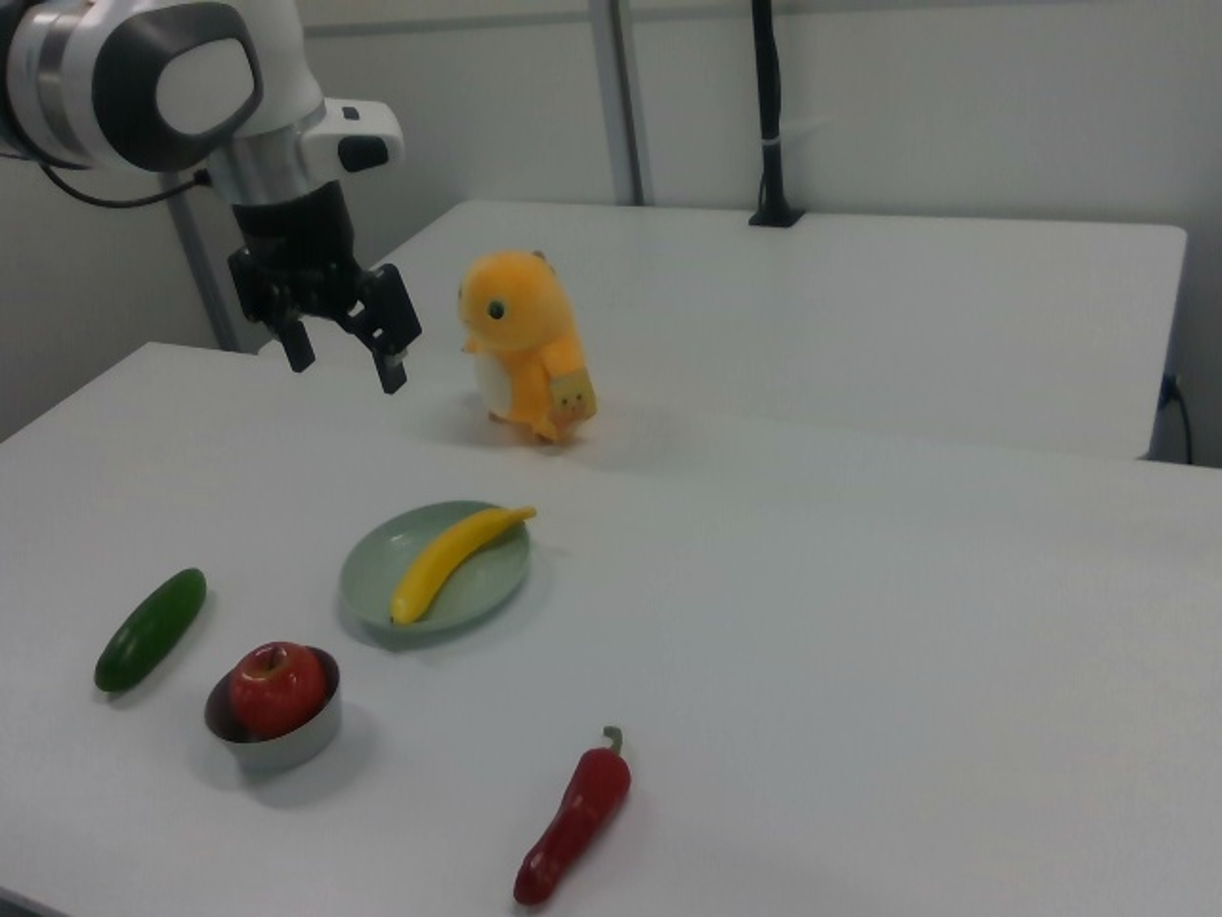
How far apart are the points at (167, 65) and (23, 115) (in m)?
0.096
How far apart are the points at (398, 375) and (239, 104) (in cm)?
24.3
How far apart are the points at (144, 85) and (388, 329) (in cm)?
24.4
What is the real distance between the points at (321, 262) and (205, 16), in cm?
18.7
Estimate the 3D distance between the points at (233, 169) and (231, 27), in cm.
10.2
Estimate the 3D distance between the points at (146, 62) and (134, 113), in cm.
2.8
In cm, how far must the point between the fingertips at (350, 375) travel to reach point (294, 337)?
5.3
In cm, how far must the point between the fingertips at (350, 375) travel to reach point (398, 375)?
5.8
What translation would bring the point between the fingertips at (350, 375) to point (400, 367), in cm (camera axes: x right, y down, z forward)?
4.6, -0.3, -3.8
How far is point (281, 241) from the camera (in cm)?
79.0
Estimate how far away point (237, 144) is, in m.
0.739
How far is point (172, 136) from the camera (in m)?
0.656
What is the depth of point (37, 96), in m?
0.651
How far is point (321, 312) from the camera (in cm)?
85.5
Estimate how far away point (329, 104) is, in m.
0.792
